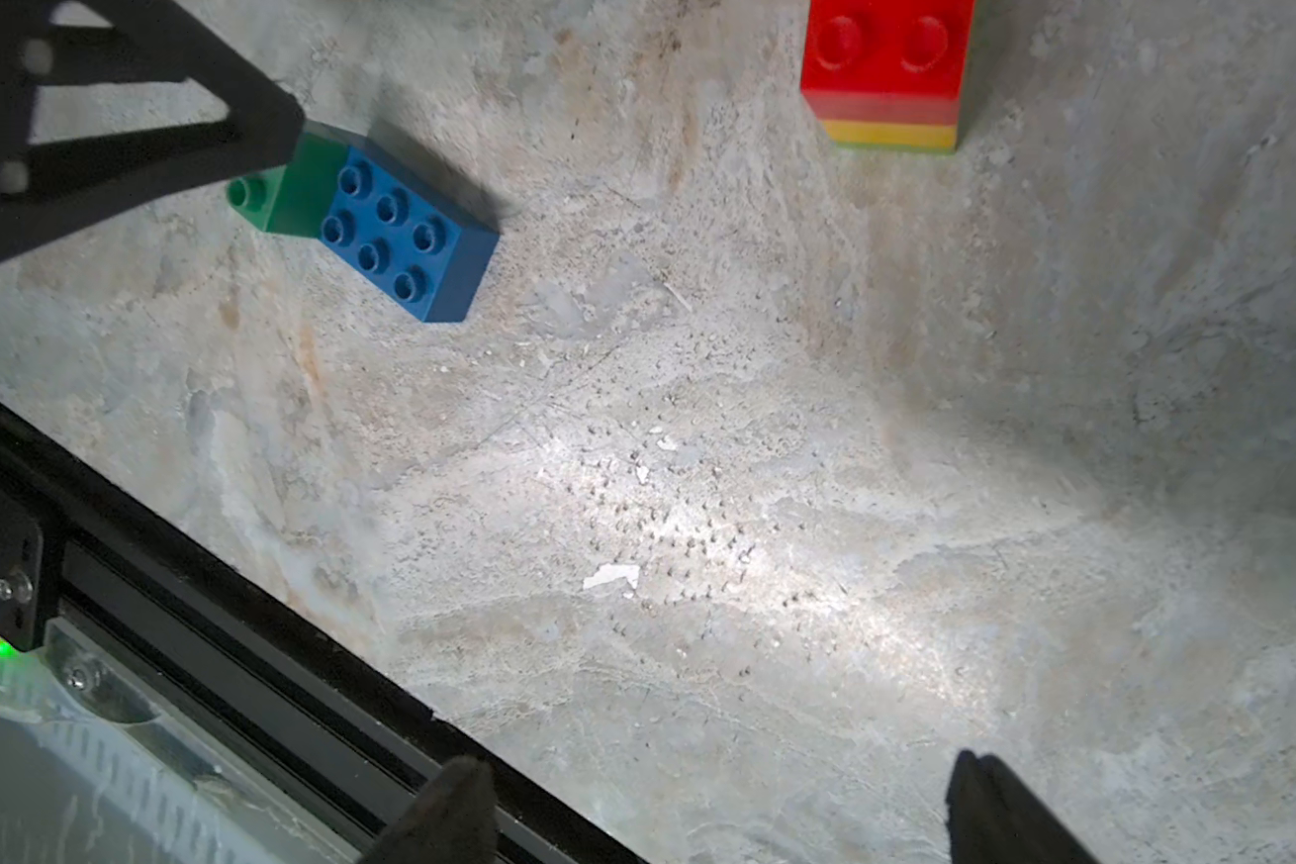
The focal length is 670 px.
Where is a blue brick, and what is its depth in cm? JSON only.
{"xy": [396, 230], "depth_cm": 20.4}
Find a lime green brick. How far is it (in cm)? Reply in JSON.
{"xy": [284, 201], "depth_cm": 19.7}
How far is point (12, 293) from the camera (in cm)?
29.3
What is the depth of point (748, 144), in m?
0.187
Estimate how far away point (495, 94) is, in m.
0.207
